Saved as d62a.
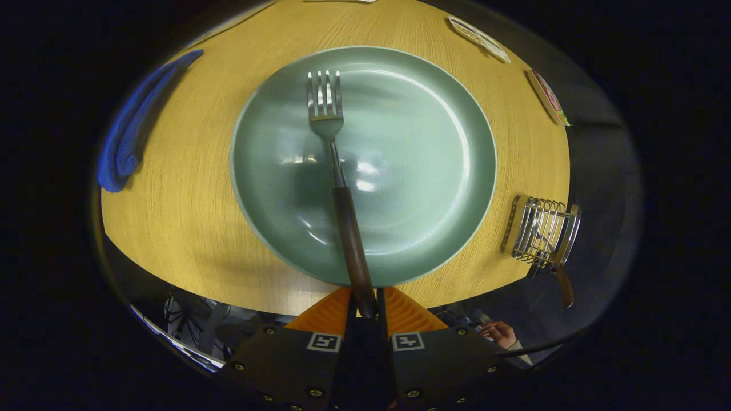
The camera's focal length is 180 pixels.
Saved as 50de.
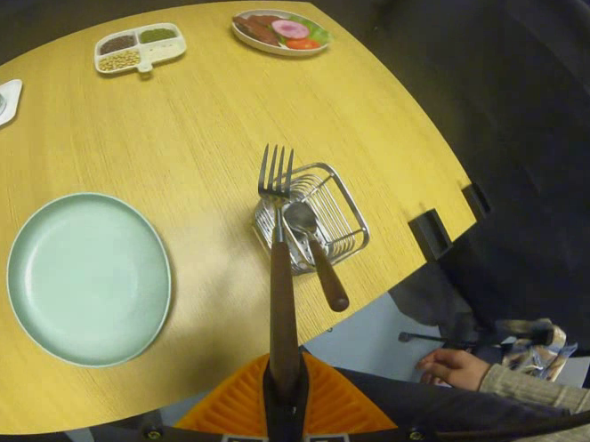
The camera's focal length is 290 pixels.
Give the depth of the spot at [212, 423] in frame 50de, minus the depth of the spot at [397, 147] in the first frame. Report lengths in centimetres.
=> -7.2
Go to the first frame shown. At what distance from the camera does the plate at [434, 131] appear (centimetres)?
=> 14.5
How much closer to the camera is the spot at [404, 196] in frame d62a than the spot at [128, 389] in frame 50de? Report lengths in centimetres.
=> 7.3
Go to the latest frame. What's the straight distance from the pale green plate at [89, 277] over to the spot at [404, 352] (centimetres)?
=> 135.7
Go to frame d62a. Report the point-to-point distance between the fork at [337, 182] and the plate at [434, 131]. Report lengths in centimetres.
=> 10.3
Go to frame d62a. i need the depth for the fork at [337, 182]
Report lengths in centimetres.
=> 12.0
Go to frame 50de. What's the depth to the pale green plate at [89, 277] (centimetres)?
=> 25.0
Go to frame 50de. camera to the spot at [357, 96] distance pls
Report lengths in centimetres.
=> 49.8
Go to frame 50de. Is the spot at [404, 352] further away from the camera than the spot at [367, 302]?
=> yes
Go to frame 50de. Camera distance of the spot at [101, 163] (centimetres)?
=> 30.7
